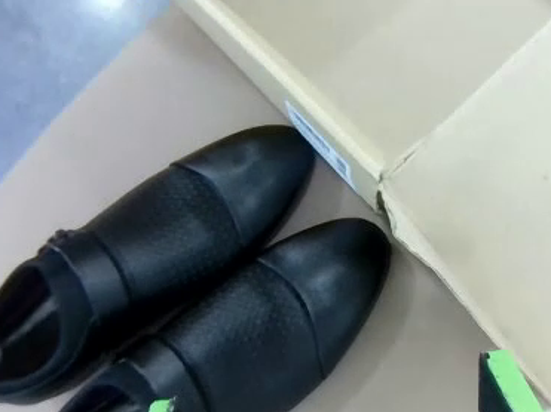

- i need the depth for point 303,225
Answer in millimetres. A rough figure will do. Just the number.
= 361
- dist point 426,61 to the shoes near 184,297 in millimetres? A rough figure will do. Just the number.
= 227
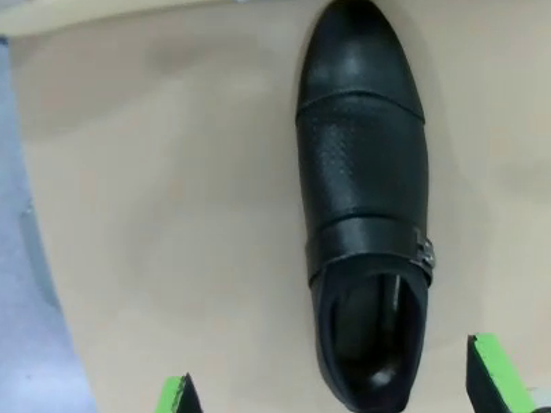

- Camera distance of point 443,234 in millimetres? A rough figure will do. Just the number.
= 370
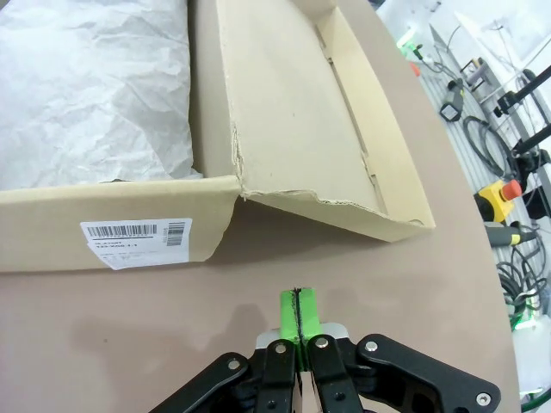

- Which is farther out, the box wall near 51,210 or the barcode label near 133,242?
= barcode label
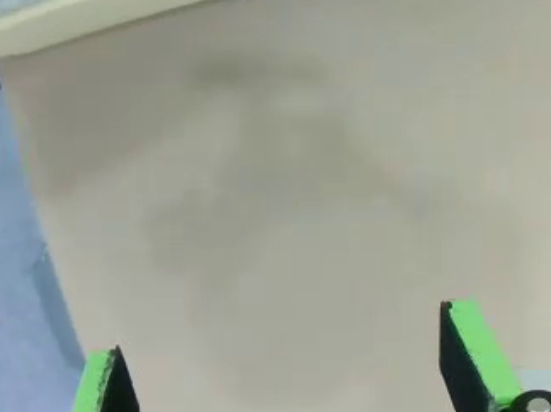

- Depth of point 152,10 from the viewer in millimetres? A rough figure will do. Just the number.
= 352
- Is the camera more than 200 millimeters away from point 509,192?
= yes
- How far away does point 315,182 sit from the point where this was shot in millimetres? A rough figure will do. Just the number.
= 397
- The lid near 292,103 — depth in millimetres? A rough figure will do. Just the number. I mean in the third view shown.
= 200
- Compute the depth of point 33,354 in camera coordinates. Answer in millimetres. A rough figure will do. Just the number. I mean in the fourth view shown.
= 1469
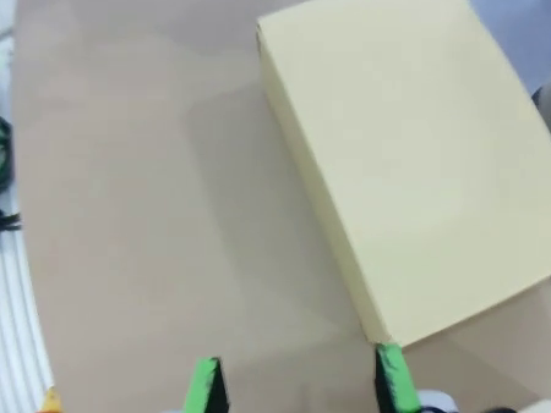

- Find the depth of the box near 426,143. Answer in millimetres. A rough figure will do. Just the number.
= 369
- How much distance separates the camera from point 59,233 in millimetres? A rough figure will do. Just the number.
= 496
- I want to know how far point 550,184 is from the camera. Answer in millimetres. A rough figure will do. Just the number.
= 348
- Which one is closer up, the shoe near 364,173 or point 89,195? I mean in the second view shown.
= shoe near 364,173
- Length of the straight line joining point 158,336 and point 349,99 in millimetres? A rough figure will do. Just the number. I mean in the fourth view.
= 212
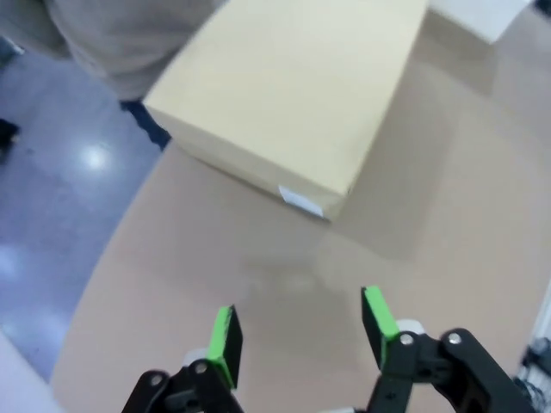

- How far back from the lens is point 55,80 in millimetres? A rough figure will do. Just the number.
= 1611
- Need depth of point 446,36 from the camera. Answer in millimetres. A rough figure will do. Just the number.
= 438
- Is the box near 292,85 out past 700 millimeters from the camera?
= no
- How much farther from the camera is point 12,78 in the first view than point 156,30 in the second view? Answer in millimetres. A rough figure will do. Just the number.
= 1241
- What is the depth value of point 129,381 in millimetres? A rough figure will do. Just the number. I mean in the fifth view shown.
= 443
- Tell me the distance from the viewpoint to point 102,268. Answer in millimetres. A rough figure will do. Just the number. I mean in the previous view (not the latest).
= 481
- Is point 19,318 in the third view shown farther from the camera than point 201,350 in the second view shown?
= no
